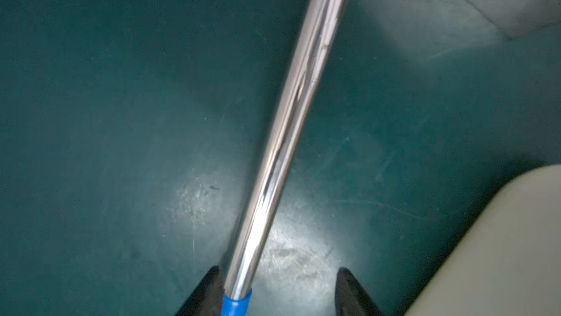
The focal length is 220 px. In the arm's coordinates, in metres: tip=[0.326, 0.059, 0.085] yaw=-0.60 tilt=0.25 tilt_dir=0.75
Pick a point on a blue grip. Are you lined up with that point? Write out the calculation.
Blue grip: at (234, 308)
Spot straight below the gripper: (274, 220)
Offset right in the image ≈ -0.029 m
Offset up in the image ≈ -0.061 m
Image right, in the arm's axes = (cos(yaw), sin(yaw)) = (cos(-0.60), sin(-0.60)) = (0.825, -0.565)
Image up, in the arm's axes = (-sin(yaw), cos(yaw)) = (0.565, 0.825)
Move = offset right * image right + offset up * image up = -0.029 * (0.825, -0.565) + (-0.061) * (0.565, 0.825) = (-0.058, -0.034) m
Target = tip + move = (0.326, 0.059) + (-0.058, -0.034) = (0.268, 0.025) m
Length of the move = sqrt((-0.058)^2 + (-0.034)^2) = 0.067 m
Lined up (within 0.02 m)? 0.067 >= 0.02, so no
